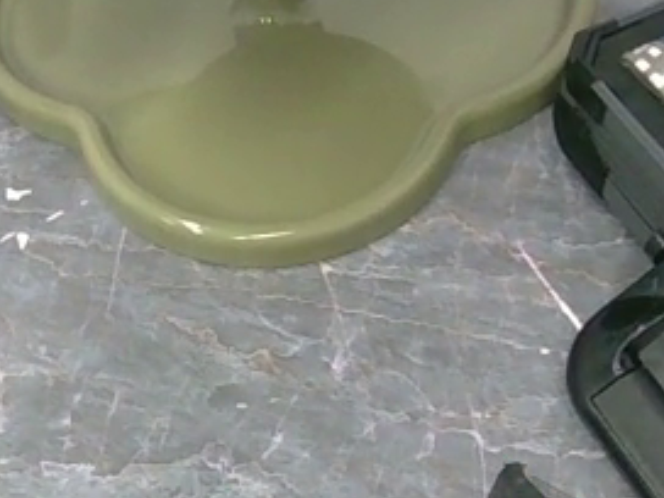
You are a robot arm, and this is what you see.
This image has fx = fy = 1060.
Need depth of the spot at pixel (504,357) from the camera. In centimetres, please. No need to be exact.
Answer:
40 centimeters.
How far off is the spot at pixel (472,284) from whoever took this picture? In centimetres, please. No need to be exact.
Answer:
42 centimeters.
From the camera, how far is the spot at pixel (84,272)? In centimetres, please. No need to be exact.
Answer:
42 centimeters.
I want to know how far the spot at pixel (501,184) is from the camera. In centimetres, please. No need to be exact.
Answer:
45 centimeters.
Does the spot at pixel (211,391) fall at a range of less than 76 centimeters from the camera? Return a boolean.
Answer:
True
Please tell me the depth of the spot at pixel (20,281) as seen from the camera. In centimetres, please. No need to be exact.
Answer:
42 centimeters.
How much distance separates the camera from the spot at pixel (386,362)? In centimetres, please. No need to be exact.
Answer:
40 centimeters.
